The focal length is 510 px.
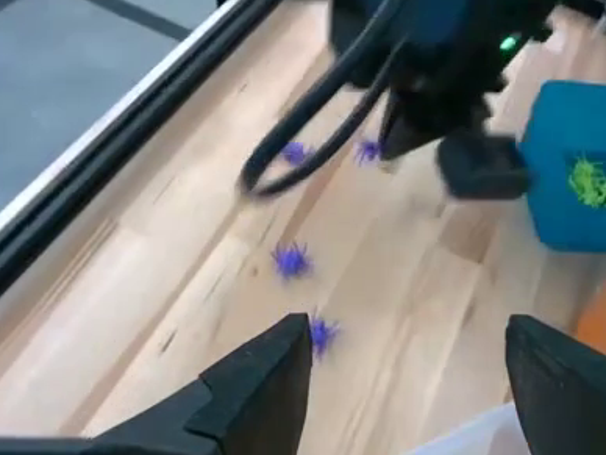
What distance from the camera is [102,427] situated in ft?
0.982

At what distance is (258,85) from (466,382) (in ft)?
0.989

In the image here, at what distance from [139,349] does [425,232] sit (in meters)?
0.215

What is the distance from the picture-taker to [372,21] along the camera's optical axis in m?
0.232

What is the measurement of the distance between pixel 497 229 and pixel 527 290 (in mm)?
55

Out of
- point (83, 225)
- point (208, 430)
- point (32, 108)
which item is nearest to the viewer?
point (208, 430)

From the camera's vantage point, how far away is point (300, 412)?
0.093 metres

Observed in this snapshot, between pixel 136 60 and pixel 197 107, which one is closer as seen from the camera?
pixel 197 107

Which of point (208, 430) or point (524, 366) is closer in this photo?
point (208, 430)

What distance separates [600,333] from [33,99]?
67.06 inches

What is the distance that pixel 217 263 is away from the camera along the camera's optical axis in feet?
1.183

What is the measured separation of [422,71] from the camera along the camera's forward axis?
26.6cm

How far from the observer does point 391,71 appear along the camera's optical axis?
257 mm

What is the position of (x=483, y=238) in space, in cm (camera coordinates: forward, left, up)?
(38.0, -14.1, -0.8)

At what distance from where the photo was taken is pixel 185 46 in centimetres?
46.2

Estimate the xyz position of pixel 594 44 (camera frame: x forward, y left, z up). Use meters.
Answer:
(0.521, -0.316, 0.200)

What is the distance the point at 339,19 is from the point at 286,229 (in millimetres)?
156

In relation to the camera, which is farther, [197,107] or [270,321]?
[197,107]

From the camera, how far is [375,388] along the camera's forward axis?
1.035 ft

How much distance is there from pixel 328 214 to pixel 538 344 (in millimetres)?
305

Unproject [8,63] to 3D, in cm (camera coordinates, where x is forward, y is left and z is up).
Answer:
(170.0, 89.5, 50.1)

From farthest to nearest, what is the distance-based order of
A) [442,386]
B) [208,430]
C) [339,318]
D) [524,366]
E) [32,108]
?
[32,108]
[339,318]
[442,386]
[524,366]
[208,430]

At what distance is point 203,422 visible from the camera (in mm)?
62
